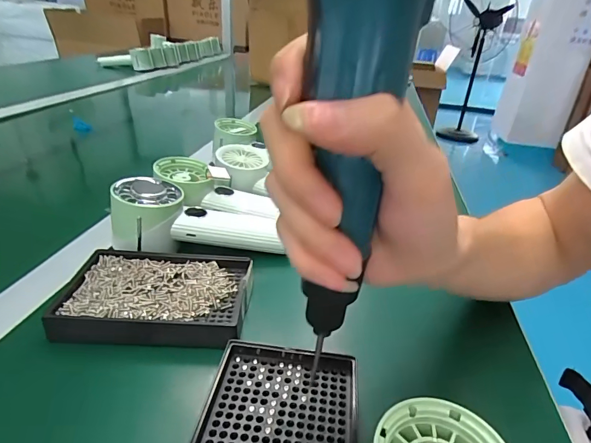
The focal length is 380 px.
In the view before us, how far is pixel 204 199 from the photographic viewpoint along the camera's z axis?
1.389 feet

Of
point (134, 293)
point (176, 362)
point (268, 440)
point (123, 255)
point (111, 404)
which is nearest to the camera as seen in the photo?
point (268, 440)

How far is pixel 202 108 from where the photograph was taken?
1.802m

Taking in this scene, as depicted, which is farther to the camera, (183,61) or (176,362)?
(183,61)

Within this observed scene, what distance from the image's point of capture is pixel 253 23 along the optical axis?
4.001ft

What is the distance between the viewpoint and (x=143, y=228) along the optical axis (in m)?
0.356

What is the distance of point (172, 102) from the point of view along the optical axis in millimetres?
1471

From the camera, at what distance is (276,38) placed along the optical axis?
1.239m

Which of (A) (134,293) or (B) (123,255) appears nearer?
(A) (134,293)

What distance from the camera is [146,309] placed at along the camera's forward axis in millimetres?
295

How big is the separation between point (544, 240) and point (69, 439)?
36.3 cm

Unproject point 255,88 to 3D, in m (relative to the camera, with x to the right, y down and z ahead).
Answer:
(-0.134, -0.445, 1.323)

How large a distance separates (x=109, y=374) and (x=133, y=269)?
98mm

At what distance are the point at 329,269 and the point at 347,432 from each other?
116 millimetres

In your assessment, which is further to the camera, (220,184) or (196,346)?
(220,184)

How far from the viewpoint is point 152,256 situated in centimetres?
35.1

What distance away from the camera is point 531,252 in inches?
11.69

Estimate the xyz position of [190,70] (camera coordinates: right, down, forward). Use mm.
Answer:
(-387, -555, 1474)

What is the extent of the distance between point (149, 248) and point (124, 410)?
15.9 centimetres

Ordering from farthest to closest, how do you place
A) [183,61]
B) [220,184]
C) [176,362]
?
1. [183,61]
2. [220,184]
3. [176,362]

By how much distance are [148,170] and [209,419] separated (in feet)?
5.258

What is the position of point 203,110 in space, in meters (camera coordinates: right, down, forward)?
(-0.420, -0.502, 1.805)

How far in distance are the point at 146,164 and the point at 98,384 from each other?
1.450 m
